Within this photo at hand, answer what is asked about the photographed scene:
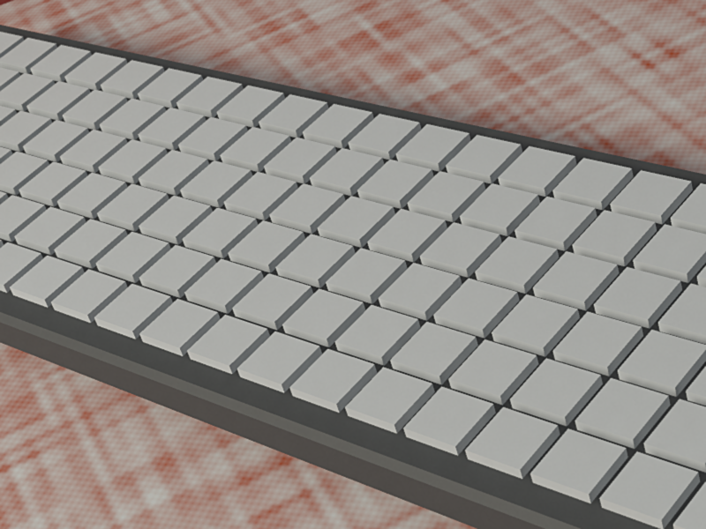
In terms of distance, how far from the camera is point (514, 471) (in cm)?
41.1

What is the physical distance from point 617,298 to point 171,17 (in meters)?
0.28

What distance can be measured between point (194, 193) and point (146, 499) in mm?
115

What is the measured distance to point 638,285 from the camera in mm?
451

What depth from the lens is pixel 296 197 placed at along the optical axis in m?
0.52

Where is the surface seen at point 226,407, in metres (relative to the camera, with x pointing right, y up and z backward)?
(-0.033, -0.038, -0.463)

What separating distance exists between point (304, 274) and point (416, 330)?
4.4 centimetres

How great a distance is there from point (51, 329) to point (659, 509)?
198mm

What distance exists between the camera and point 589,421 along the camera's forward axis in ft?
1.36

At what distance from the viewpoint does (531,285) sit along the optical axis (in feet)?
1.53

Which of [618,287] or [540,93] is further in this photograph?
[540,93]

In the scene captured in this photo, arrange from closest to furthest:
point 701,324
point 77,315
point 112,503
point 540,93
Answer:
point 701,324 < point 112,503 < point 77,315 < point 540,93

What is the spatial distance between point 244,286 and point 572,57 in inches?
5.95

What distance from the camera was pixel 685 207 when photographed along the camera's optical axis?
1.545 feet

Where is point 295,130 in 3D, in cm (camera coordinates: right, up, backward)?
(-1.8, 4.2, -55.4)

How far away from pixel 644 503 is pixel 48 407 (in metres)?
0.19

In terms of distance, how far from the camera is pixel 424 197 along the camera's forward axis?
0.51m

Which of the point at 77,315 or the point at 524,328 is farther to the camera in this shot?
the point at 77,315

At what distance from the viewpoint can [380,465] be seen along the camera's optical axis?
43.0cm

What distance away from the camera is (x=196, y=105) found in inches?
22.93

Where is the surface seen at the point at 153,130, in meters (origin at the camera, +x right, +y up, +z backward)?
(-0.065, 0.044, -0.576)

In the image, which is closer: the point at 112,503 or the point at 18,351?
the point at 112,503

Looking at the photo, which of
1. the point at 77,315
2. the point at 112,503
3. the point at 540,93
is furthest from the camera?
the point at 540,93
